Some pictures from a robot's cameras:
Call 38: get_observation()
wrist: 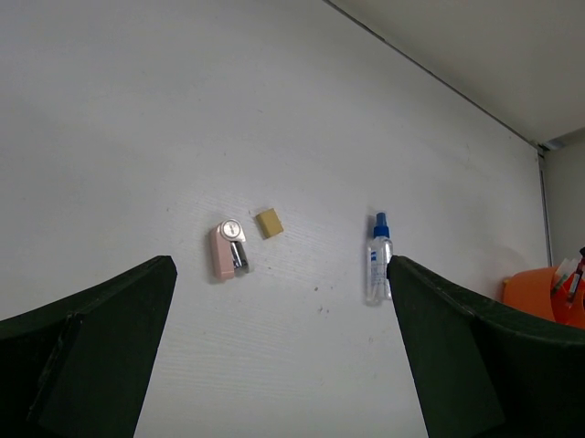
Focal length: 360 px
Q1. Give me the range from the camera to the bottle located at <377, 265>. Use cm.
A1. 50.0 cm

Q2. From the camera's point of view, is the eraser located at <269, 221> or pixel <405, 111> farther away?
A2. pixel <405, 111>

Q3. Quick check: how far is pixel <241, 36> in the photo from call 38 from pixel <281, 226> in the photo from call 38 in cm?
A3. 28.3 cm

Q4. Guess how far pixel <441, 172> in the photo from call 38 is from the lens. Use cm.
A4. 65.3 cm

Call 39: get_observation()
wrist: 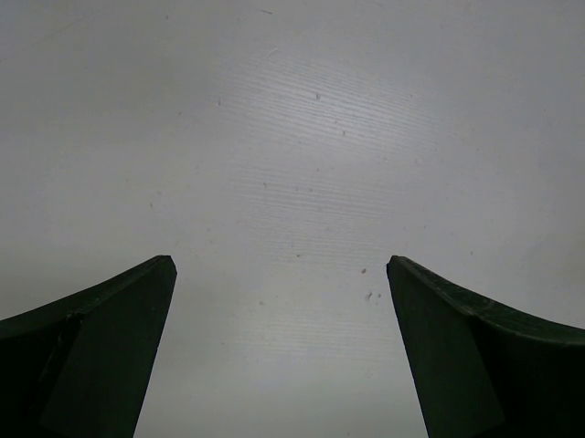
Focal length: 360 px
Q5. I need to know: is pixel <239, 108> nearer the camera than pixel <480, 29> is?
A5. yes

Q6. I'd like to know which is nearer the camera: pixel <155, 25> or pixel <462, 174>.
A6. pixel <155, 25>

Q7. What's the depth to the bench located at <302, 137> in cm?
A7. 32.3 cm

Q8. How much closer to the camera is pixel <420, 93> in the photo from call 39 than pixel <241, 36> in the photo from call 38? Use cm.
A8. 15.7 cm

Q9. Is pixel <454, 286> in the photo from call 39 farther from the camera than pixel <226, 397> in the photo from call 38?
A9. no

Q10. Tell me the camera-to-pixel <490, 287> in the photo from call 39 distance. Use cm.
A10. 39.9 cm

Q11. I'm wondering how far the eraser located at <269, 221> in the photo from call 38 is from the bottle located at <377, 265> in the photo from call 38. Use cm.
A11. 16.9 cm

